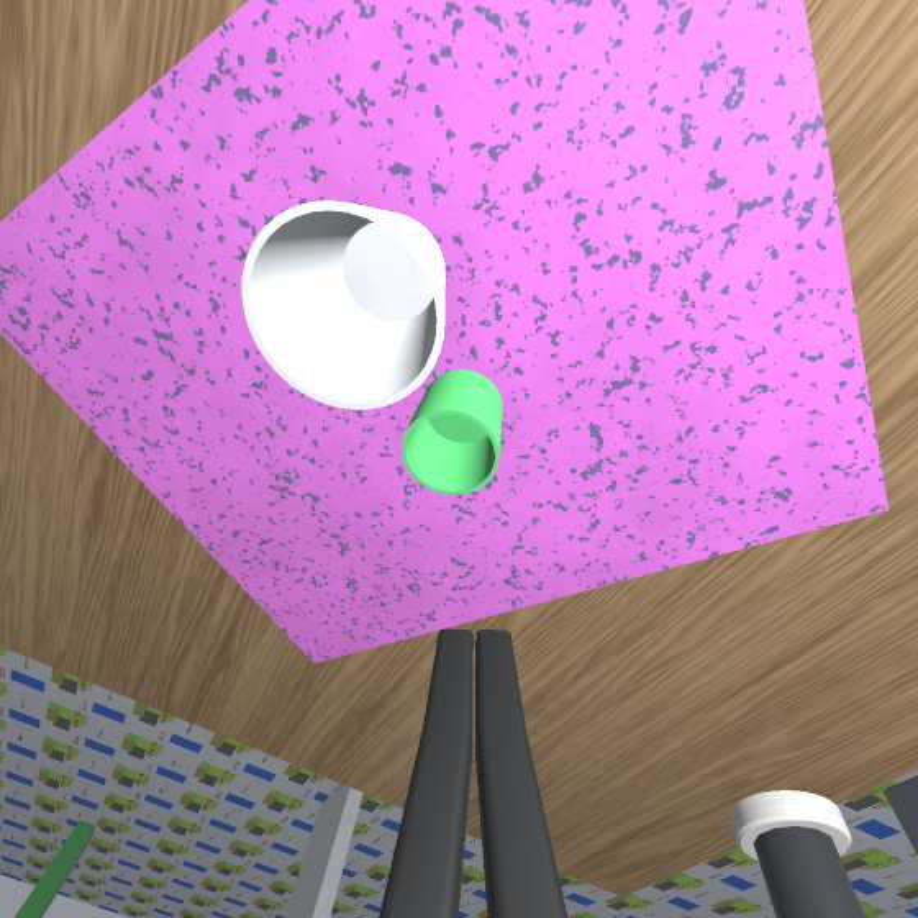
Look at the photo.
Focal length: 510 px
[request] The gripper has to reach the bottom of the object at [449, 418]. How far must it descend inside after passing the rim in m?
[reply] ~0.047 m
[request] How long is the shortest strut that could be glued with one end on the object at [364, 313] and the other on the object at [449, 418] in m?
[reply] ~0.022 m
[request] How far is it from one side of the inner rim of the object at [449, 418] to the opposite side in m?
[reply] ~0.042 m
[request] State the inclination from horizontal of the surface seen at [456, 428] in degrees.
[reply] ~0°
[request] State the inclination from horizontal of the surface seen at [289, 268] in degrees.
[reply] ~81°
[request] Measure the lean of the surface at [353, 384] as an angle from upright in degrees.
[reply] ~9°
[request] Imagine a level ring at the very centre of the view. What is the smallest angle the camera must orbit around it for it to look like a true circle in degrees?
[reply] ~32°
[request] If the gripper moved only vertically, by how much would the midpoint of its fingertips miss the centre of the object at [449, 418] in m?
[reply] ~0.023 m
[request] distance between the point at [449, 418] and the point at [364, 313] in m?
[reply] ~0.071 m
